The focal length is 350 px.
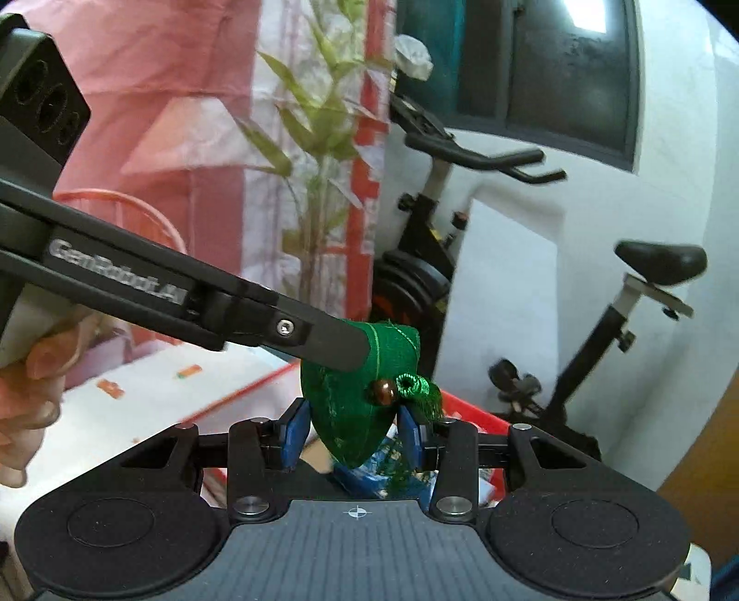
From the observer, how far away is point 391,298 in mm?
1038

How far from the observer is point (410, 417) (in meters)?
0.124

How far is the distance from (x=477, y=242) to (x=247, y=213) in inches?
22.37

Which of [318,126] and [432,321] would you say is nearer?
[318,126]

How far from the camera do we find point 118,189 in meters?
0.392

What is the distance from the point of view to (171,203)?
47.3 centimetres

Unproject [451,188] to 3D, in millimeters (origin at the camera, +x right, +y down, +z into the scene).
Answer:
(331, -463, 1095)

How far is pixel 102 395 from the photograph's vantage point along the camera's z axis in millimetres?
433

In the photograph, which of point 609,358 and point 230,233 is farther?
point 609,358

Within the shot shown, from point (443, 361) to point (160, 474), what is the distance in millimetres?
808

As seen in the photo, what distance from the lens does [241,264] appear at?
2.089 ft

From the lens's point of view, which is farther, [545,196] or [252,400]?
[545,196]

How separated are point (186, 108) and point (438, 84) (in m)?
1.163

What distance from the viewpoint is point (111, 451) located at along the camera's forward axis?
13.86 inches

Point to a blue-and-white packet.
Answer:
[370,472]

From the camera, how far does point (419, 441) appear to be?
10.6 centimetres

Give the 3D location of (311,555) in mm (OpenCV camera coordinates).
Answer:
(-7, 39, 48)

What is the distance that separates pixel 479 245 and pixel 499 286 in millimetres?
119
